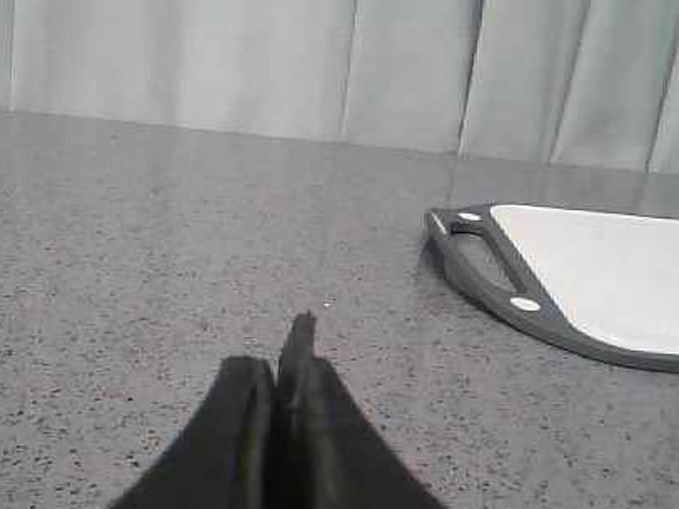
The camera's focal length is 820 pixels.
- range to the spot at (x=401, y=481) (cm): 8.7
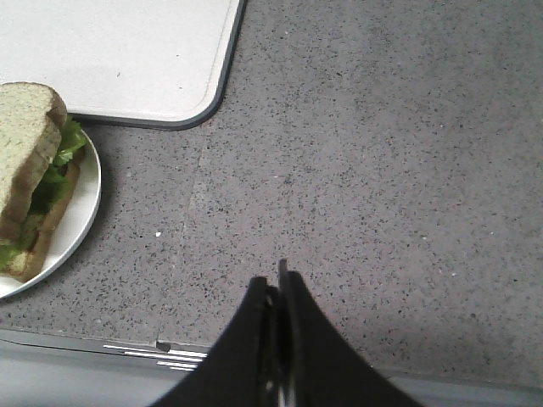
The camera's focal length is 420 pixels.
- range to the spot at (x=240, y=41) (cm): 45.1
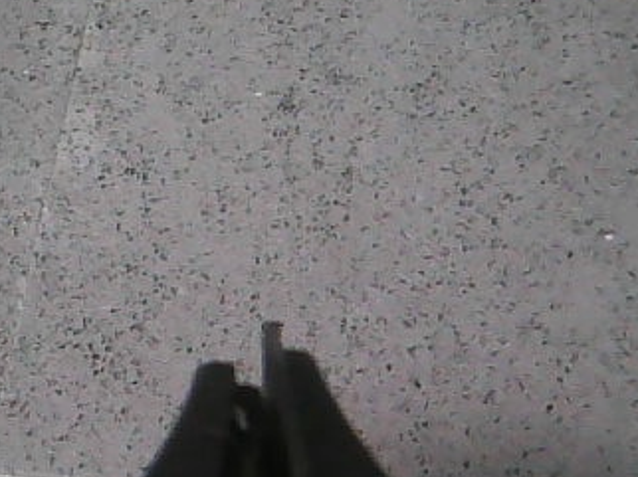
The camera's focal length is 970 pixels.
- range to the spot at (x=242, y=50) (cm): 37.2
